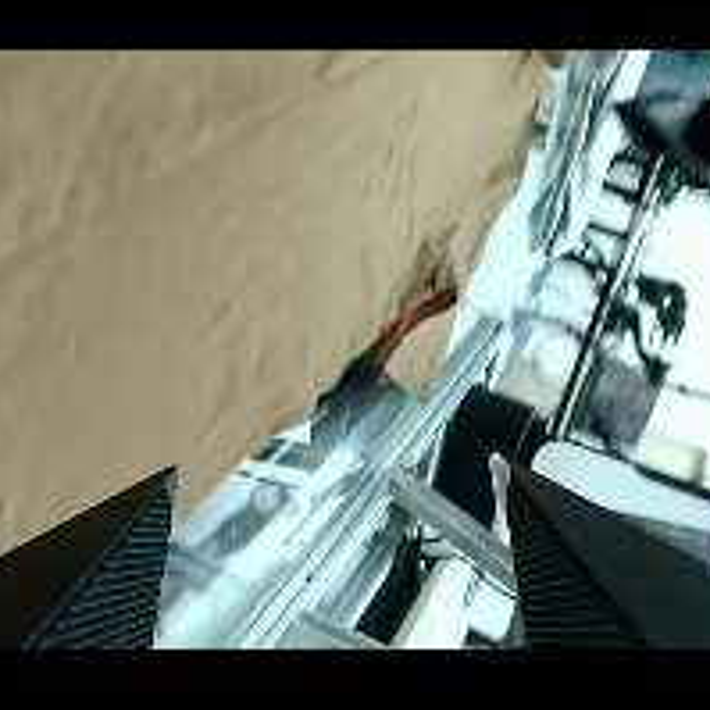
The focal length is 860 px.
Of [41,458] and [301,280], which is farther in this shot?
[301,280]

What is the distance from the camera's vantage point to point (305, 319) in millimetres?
433

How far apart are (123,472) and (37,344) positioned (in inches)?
3.49

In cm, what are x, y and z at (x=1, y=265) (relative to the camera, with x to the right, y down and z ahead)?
(-9.3, -2.3, 22.3)

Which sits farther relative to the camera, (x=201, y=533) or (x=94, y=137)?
(x=201, y=533)

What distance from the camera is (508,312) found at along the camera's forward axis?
106.4 cm

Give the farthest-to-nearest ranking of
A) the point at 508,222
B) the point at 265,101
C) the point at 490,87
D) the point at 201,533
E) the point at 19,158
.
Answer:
the point at 508,222 > the point at 490,87 > the point at 201,533 > the point at 265,101 > the point at 19,158

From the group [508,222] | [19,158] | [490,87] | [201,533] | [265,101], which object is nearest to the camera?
[19,158]

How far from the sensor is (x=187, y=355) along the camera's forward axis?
33.4 centimetres

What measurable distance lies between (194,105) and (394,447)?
499 millimetres

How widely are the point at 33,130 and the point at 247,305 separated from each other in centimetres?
16.0

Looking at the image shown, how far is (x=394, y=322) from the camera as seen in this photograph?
59.1 cm

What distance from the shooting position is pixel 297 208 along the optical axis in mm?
378

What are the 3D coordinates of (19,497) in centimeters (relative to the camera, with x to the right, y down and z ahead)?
(-10.6, 4.5, 26.9)

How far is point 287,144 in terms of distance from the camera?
1.132 ft

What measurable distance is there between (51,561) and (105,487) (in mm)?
230

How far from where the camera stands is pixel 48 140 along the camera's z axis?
0.725 feet

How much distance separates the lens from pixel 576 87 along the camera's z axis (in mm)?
927

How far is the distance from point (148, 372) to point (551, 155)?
745 mm

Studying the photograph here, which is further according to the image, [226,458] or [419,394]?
[419,394]

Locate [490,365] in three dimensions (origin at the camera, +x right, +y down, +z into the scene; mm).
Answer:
(160, 13, 1014)

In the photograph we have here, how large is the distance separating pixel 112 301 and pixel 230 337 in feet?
0.305

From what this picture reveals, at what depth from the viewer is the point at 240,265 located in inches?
13.72
